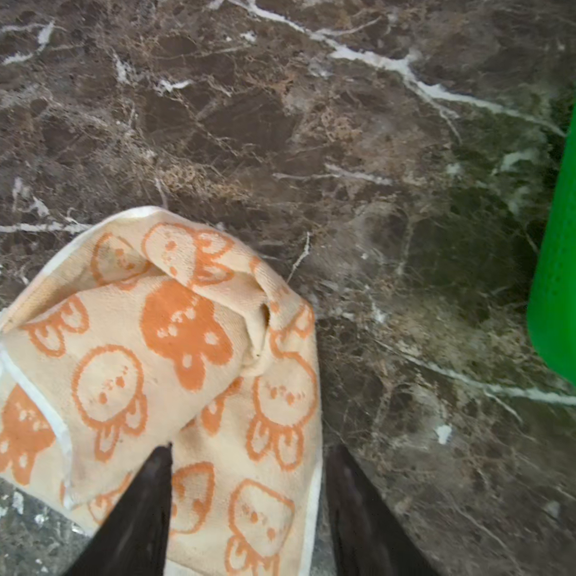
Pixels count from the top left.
Is the claim 'the orange towel at pixel (154, 340) is not on the left side of the photo' correct?
No
Between saying the green basket at pixel (571, 299) is on the photo's right and saying it is on the photo's left, which is accurate, the second or the first?
The first
